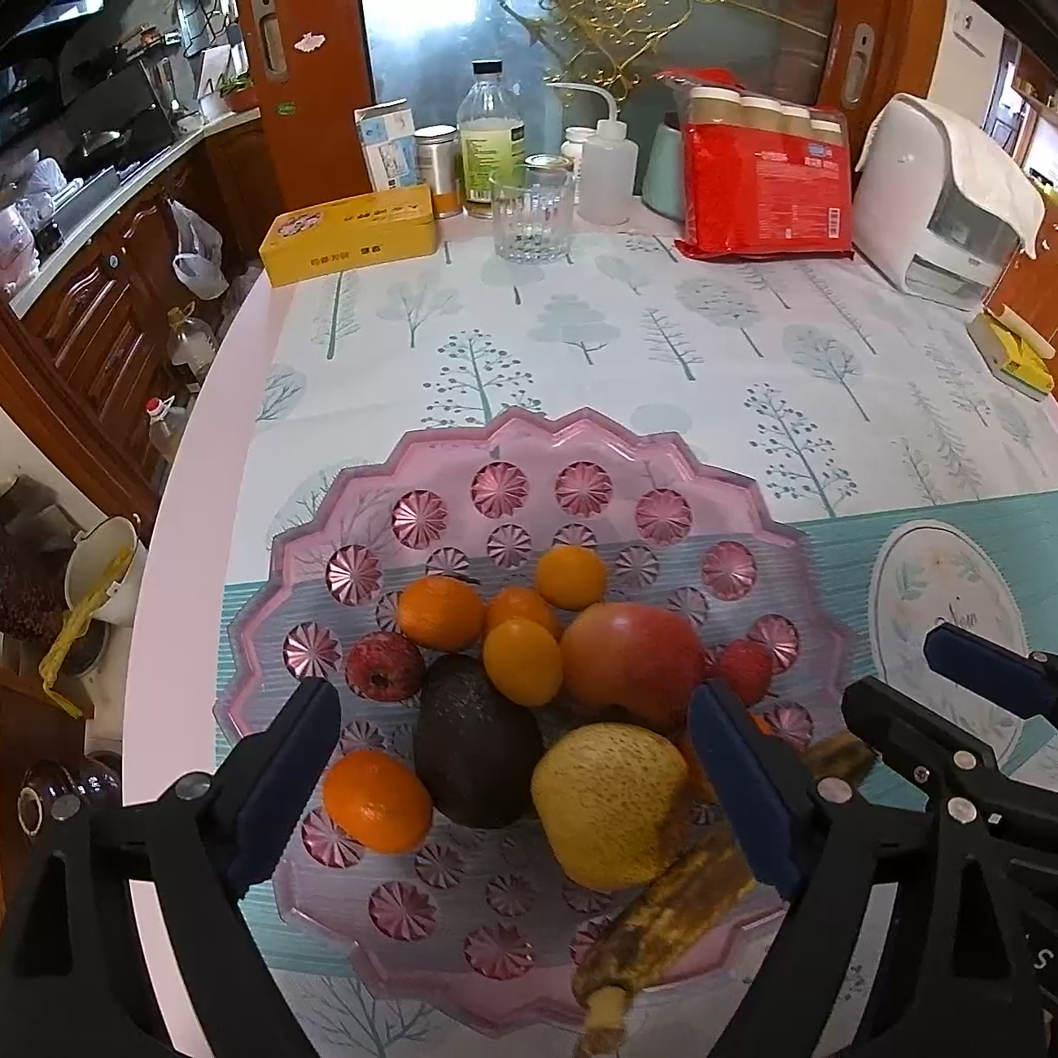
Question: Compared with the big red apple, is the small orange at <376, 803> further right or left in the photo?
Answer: Left.

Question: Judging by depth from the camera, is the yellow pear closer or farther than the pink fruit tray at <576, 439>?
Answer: Closer.

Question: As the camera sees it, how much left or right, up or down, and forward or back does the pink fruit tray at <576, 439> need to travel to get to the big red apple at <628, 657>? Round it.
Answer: Right by 1 cm, down by 10 cm, back by 5 cm.

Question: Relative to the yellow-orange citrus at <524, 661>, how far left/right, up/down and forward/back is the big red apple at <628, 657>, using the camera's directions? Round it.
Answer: Right by 4 cm, up by 0 cm, back by 0 cm.

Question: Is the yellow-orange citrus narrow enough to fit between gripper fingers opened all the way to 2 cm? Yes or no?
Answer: No.

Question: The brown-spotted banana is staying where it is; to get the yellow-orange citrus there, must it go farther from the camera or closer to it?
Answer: Closer.

